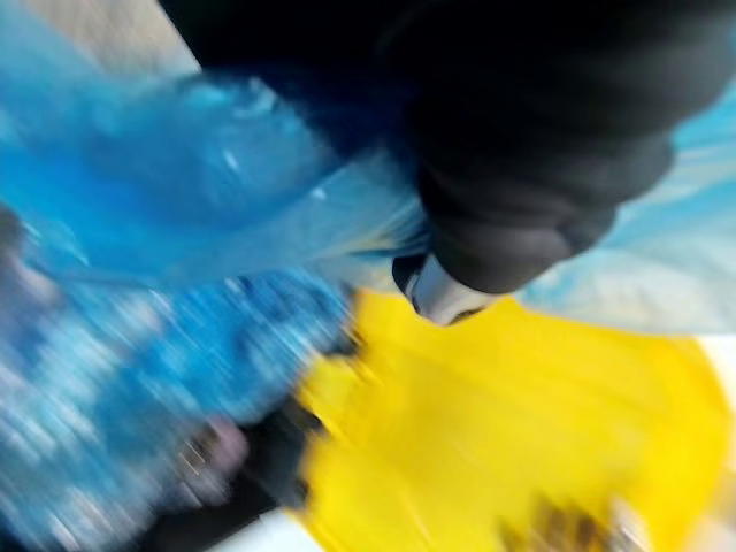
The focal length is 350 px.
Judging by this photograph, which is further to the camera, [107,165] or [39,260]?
[39,260]

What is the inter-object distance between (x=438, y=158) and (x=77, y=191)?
0.359 ft

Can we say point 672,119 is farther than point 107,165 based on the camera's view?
No

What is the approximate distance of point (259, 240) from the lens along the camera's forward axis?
0.298ft

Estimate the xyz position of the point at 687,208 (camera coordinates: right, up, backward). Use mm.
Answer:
(104, 26, -119)

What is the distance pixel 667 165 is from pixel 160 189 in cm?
10.8

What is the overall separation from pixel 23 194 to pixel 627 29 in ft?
0.530

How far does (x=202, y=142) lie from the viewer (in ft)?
0.251

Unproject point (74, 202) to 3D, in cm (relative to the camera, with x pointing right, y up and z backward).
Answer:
(-9.5, 2.5, -10.7)

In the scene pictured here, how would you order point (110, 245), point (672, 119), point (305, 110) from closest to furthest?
1. point (672, 119)
2. point (305, 110)
3. point (110, 245)

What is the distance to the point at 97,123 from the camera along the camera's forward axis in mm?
86

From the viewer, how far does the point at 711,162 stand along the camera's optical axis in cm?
9.2

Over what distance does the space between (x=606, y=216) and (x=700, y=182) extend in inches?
2.75

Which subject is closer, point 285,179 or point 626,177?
point 626,177

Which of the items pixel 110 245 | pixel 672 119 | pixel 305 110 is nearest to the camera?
pixel 672 119

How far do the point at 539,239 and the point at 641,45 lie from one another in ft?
0.111

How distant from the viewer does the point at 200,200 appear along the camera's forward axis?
0.284 ft

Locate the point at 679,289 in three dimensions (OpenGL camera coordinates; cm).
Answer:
(12.2, -0.2, -14.3)

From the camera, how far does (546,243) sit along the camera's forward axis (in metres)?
0.068

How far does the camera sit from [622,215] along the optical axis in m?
0.120

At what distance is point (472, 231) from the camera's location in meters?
0.067

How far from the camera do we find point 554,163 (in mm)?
53
